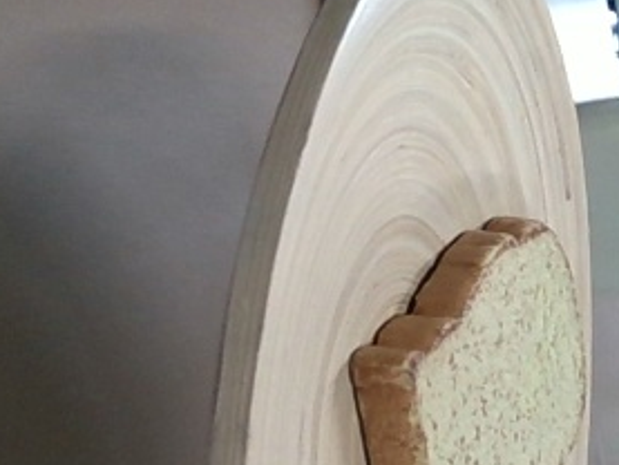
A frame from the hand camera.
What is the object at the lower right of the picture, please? A slice of bread, possibly a toy.
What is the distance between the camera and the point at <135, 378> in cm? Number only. 36.4
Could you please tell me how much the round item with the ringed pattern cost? I'm sorry, but the photo doesn't show what it cost.
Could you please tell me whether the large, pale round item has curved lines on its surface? Yes, it has curved lines running across its surface.
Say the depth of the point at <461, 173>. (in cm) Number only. 29.0
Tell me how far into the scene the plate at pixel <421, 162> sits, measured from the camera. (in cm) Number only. 26.4
